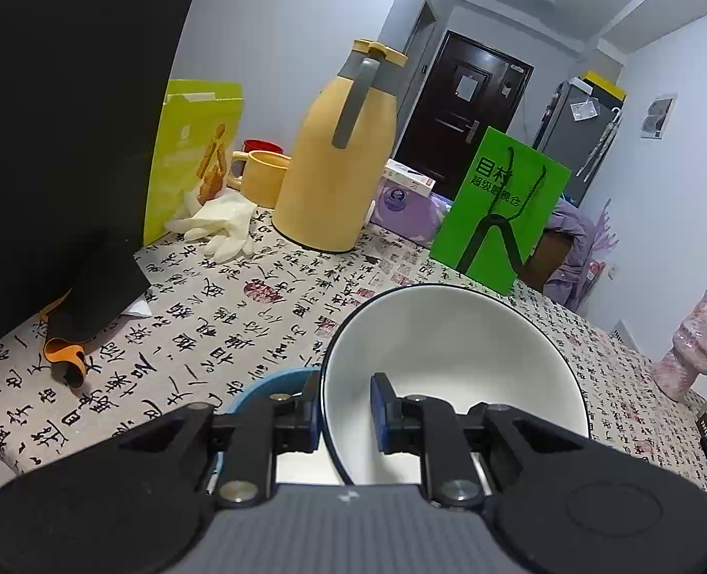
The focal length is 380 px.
1. From the camera's point of view, is pixel 318,521 or pixel 239,3 farther away?
pixel 239,3
2. Give me the range from the camera to pixel 430,45. In meters, please. Leave out the unit.
3.90
3. What is the Euclidean distance between pixel 234,163 and pixel 318,521? In meters, please. Leave out the unit.
0.69
4. Guess how far pixel 170,281 is from the lens. In meters, please. Leave out the unit.
0.39
5. What depth does the camera see pixel 545,257 at? In meters, please. Leave out the unit.
1.28
6. Is pixel 646,103 located more distant from the camera compared to pixel 234,163? Write 1 for yes and 0 for no.
1
7. Measure the straight-line distance from pixel 170,281 to pixel 545,257. In meters, please. Leave out the unit.
1.29
